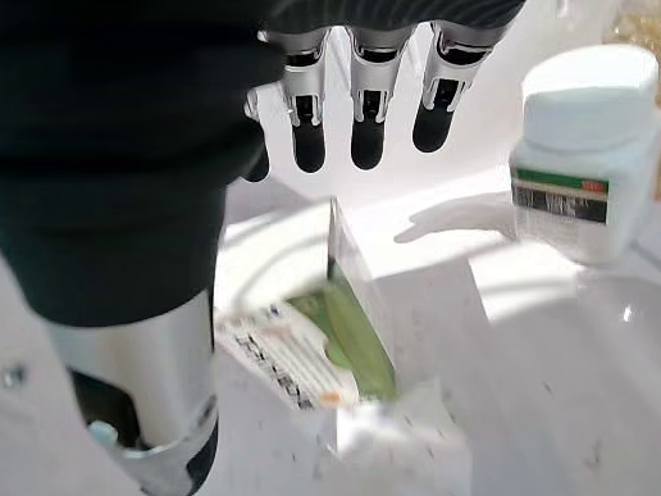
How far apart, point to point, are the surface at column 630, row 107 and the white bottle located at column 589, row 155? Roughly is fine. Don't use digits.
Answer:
Two centimetres
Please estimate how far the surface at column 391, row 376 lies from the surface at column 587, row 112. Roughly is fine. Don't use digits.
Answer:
Eleven centimetres
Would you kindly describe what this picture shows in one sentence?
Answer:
A robotic hand with black fingertips reaches over a green and white box lying on a white surface, with a white lidded bottle standing to the right.
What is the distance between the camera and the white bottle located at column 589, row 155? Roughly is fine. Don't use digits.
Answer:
Thirteen centimetres
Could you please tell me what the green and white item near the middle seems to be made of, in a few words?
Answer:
Thin cardboard
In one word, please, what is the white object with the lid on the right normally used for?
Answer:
Storage
